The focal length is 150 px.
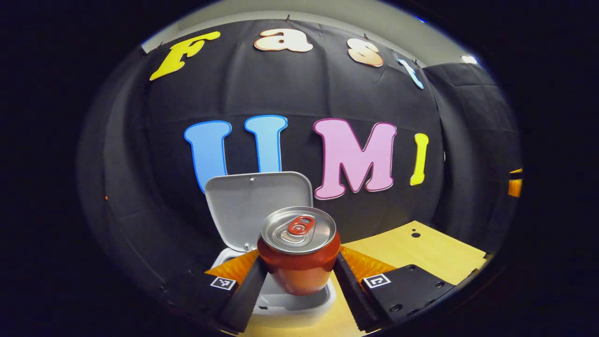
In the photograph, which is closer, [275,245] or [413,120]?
[275,245]

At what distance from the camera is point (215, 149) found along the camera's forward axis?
396 mm

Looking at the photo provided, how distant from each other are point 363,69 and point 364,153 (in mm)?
410

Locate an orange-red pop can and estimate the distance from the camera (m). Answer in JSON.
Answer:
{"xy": [298, 255], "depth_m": 0.084}

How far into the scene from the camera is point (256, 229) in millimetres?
277

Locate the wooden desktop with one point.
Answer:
(421, 252)

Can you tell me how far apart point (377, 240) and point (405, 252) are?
180 mm

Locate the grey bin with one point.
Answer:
(281, 302)

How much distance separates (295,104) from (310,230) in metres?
0.441

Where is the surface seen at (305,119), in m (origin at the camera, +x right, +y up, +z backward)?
(0.016, 0.191, -0.443)

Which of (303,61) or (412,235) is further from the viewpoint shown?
(412,235)

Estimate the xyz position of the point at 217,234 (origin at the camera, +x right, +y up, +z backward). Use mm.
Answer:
(-340, -289, -498)

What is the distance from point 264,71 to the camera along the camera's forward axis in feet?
1.263

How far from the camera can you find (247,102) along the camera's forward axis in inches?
15.48

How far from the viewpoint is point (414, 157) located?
23.32 inches

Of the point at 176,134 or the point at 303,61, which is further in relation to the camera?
the point at 303,61

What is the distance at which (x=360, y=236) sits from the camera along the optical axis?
0.634m

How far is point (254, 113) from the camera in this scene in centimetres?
40.5

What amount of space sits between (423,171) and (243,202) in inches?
35.26

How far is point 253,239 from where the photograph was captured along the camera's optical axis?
283mm
